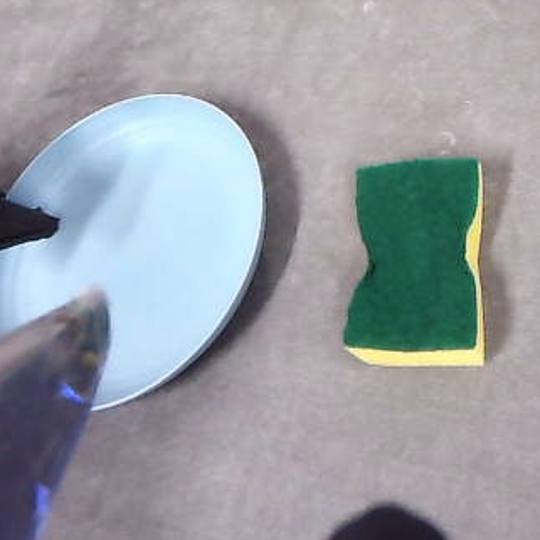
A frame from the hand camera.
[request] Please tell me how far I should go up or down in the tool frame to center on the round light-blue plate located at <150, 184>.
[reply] Down by 11.5 cm
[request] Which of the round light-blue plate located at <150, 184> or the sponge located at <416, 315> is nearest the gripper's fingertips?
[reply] Nearer: the sponge
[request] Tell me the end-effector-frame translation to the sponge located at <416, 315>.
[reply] Right by 2.0 cm / down by 12.3 cm / forward by 19.2 cm
